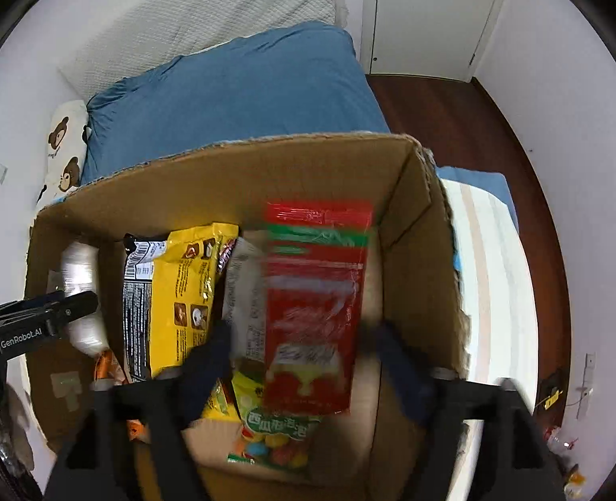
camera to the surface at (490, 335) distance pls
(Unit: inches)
Maybe 5.7 inches.
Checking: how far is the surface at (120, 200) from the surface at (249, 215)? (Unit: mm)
I'd say 97 millimeters.
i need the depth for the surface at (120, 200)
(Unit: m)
Maybe 0.133 meters.
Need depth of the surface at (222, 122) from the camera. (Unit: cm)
That's 68.1 centimeters.
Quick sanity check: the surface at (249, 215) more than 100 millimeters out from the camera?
Yes
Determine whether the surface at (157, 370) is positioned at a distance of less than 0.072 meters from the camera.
No
